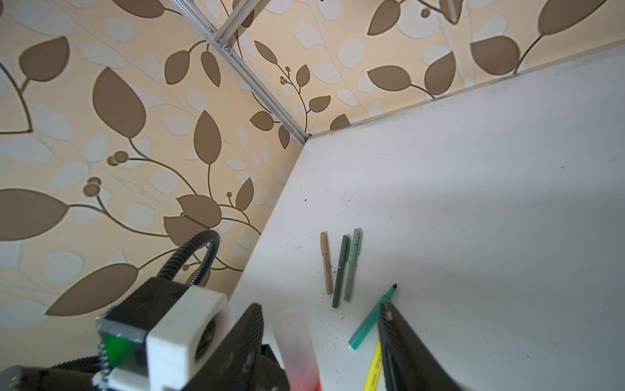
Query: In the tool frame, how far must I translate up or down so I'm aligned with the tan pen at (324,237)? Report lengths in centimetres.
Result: Down 24.3 centimetres
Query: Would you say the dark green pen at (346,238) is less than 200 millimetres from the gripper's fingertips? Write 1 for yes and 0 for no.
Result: 0
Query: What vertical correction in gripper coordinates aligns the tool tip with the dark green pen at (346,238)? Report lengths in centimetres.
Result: Down 21.6 centimetres
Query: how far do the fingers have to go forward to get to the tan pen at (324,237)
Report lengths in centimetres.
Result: Around 35.9 centimetres
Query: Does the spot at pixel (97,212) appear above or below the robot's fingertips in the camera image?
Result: Above
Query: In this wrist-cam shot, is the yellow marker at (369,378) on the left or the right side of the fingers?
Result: Right
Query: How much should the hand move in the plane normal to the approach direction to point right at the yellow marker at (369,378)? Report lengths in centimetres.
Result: Right 7.3 centimetres, then down 28.0 centimetres
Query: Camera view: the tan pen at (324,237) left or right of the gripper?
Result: Right
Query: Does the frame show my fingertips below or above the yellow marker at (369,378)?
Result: Above
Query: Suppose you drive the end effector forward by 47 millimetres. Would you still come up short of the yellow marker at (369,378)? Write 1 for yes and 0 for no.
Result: 1
